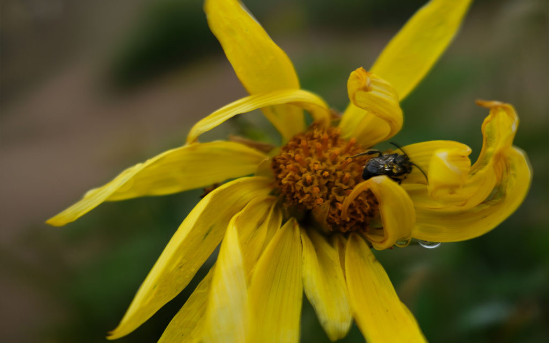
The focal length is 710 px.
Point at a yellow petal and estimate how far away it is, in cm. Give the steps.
Position in the image: (169, 174)
Edges: (47, 221), (258, 151)
Apparent span = √((258 - 47)² + (221 - 151)²) = 222 px
Physical span ≈ 2.6 cm
Depth = focal length × physical span / apparent span = 710 × 2.6 / 222 = 8.3 cm
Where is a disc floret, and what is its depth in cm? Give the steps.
Position in the image: (324, 177)
Edges: (290, 140), (366, 228)
Apparent span = √((366 - 290)² + (228 - 140)²) = 116 px
Physical span ≈ 1.4 cm
Depth = focal length × physical span / apparent span = 710 × 1.4 / 116 = 8.6 cm
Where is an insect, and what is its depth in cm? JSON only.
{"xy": [388, 164], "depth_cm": 8.0}
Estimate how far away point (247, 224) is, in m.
0.081
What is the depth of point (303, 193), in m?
0.084
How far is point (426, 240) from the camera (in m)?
0.081
